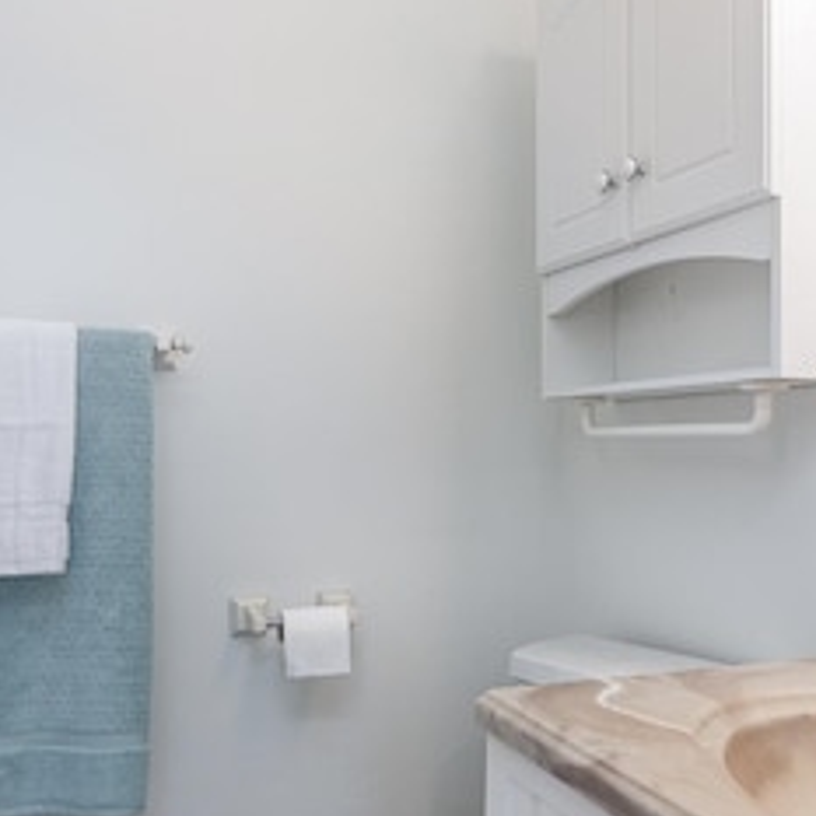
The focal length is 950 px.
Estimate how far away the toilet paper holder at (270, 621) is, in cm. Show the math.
Opposite edges: (228, 619), (354, 609)
Actual span ≈ 22.3 cm
Span in pixels = √((354 - 228)² + (619 - 609)²) = 126 px
Depth = focal length × actual span / span in pixels = 950 × 22.3 / 126 = 168.1 cm
